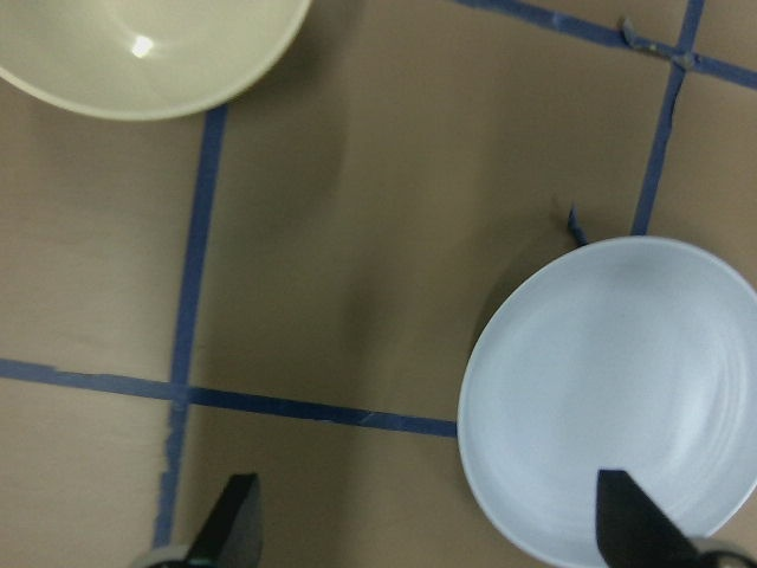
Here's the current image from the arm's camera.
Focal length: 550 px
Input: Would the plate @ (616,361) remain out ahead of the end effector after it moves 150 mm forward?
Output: yes
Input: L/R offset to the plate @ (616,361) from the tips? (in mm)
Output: 146 mm right
